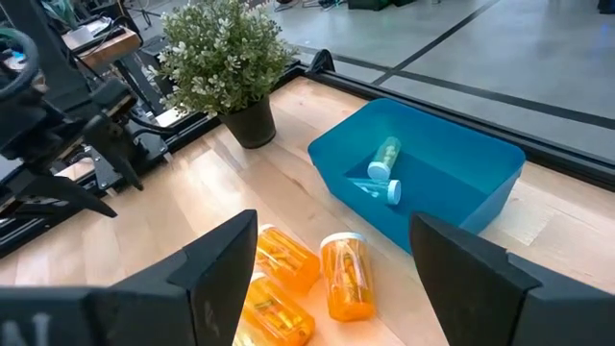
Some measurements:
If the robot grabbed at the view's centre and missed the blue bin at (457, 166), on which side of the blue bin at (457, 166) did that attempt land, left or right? Left.
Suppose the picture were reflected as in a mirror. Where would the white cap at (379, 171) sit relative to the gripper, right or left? Left.
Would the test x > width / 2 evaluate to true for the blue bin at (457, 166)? Yes.
